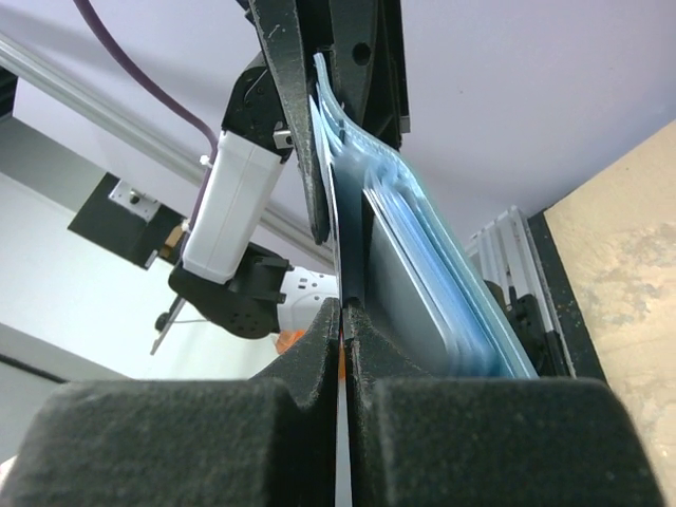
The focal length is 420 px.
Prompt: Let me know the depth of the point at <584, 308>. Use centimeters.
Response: 50

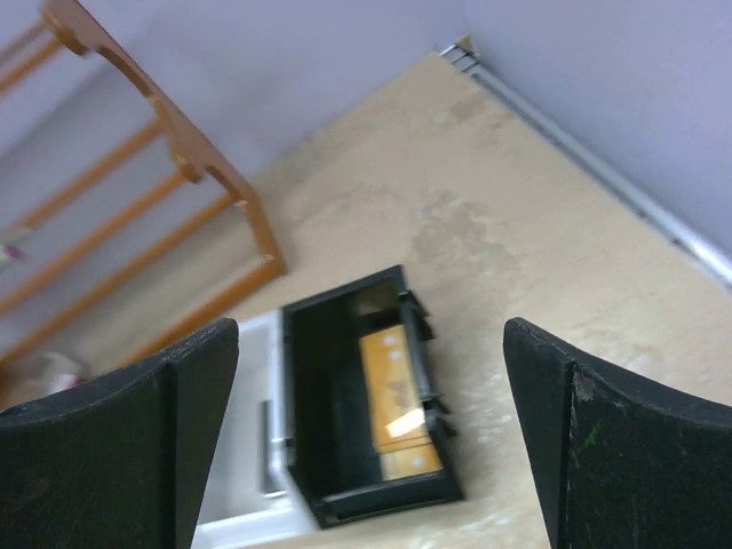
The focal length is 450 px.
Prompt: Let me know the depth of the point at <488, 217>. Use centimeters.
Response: 46

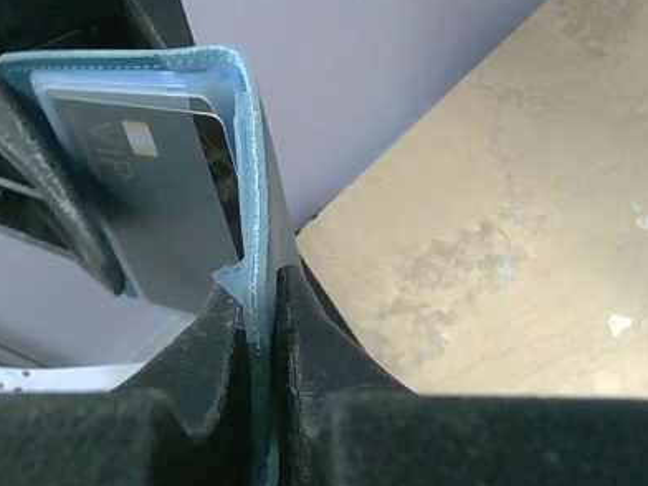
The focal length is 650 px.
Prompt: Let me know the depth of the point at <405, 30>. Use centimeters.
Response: 73

